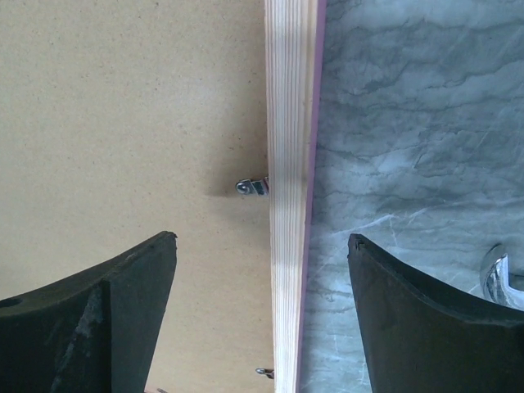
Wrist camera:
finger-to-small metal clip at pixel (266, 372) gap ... 0.187m
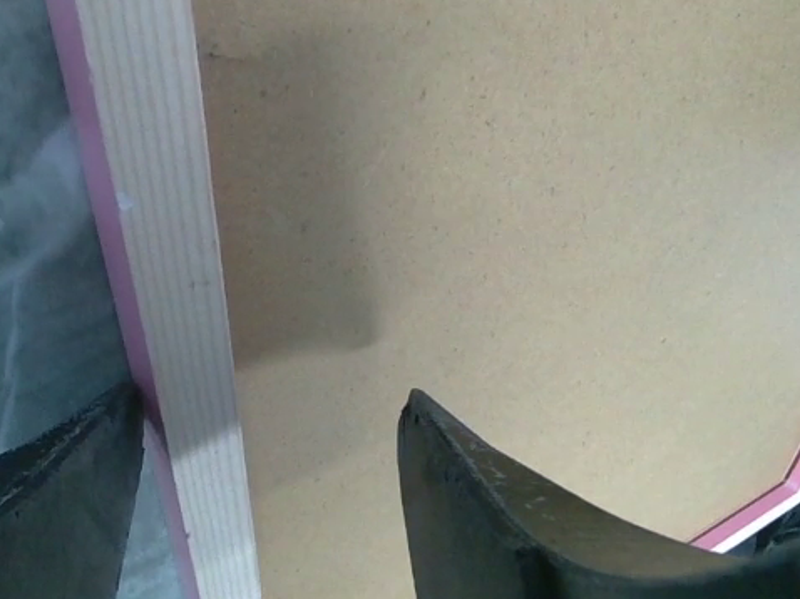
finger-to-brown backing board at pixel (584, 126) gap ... 0.099m
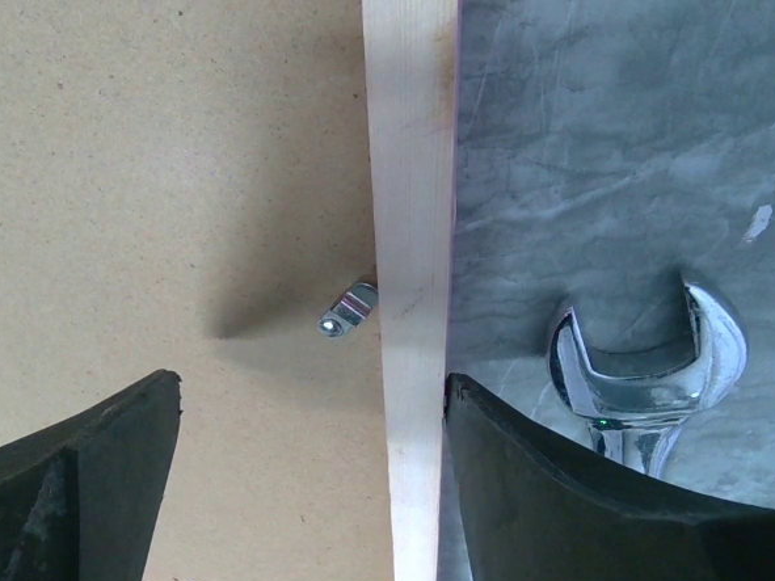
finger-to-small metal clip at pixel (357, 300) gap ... 0.025m
